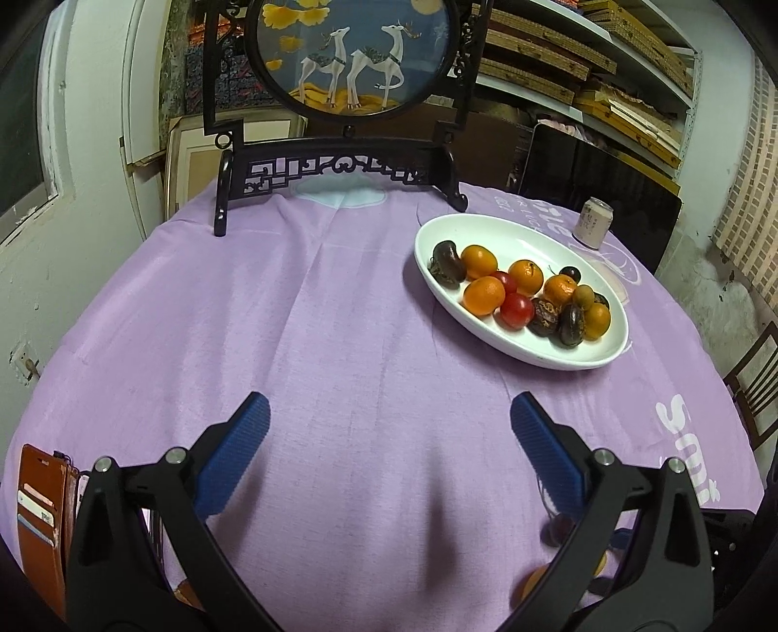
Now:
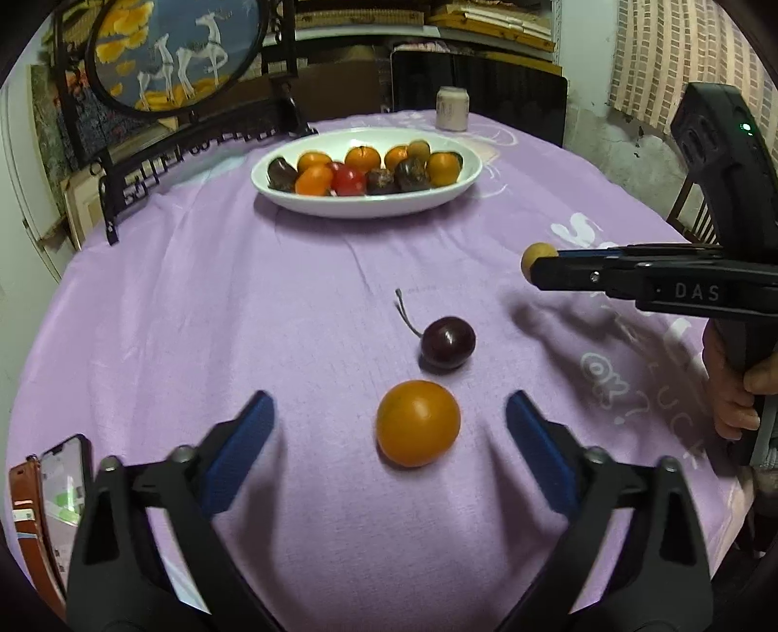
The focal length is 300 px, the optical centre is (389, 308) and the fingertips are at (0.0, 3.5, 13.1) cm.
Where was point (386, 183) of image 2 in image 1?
[550, 324]
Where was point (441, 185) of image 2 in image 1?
[590, 339]
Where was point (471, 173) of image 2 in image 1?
[621, 339]
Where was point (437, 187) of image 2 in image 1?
[587, 341]
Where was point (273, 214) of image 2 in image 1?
[430, 308]
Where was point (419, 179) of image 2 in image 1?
[581, 333]
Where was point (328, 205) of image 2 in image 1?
[497, 337]
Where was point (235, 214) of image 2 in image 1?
[380, 280]
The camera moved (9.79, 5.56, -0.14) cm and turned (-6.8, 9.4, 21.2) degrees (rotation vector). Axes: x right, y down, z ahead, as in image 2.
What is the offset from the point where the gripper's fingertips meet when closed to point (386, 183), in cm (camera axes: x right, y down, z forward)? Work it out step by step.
Match in image 1: (550, 324)
Lens distortion: too large to triangulate
Depth: about 26.1 cm
Right of the camera: about -0.2 cm
Down from the camera: about -11.6 cm
From the fingertips = (right, down, depth) - fingertips = (-0.2, -11.6, 26.1) - (0.0, 3.5, 13.1) = (-0.2, -15.1, 13.0) cm
Is that point where the fingertips would close? no
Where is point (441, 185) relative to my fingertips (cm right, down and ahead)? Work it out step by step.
Match in image 1: (590, 339)
Lens distortion: too large to triangulate
Depth: about 28.4 cm
Right of the camera: about 5.3 cm
Down from the camera: about -12.5 cm
From the fingertips = (right, down, depth) - fingertips = (5.3, -12.5, 28.4) - (0.0, 3.5, 13.1) = (5.3, -16.0, 15.3) cm
Is that point where the fingertips would close? no
